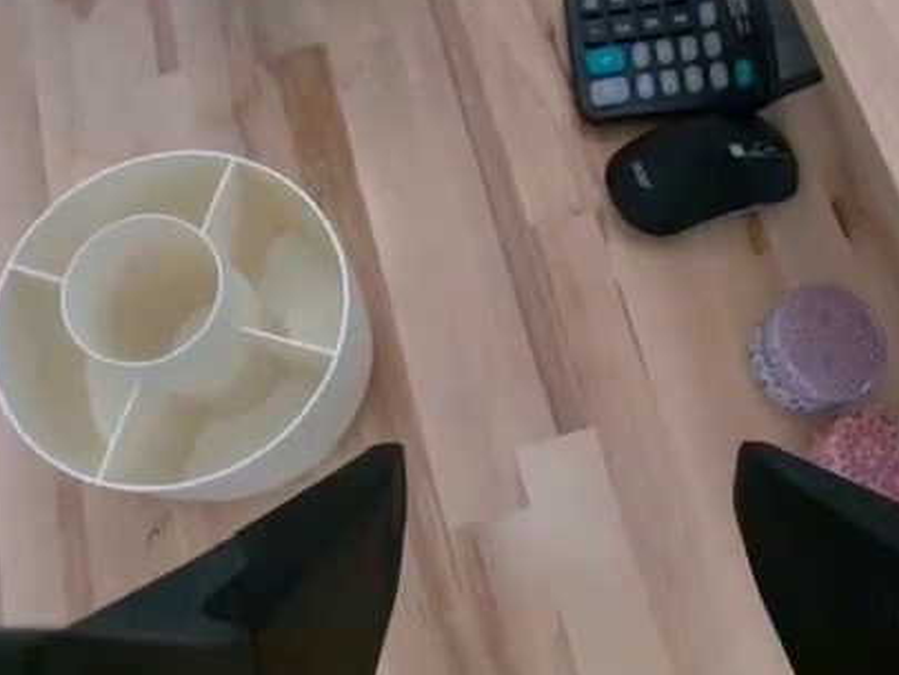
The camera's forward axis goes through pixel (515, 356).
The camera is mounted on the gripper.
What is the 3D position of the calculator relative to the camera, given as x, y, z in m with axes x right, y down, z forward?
(0.102, -0.194, 0.434)

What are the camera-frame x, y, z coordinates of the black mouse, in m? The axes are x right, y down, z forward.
(0.103, -0.099, 0.398)

